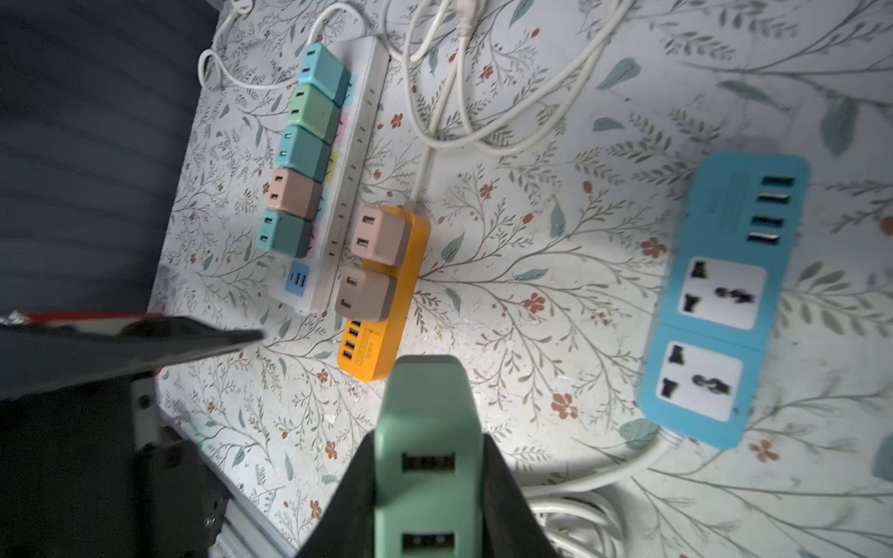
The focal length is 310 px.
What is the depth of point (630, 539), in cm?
21.3
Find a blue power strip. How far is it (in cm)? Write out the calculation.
Pixel: (749, 190)
Endpoints: (685, 434), (758, 154)
Size in the image = sqrt((758 - 685)**2 + (434 - 154)**2) = 289 px
Actual size ~ 15.9 cm
Depth = focal length * actual size / size in the image = 310 * 15.9 / 289 = 17.1 cm
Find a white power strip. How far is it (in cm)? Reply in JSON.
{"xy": [305, 283], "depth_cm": 35.5}
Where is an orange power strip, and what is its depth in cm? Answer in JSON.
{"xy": [373, 338], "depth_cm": 29.9}
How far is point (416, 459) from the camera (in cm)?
7.5
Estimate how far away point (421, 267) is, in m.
0.320
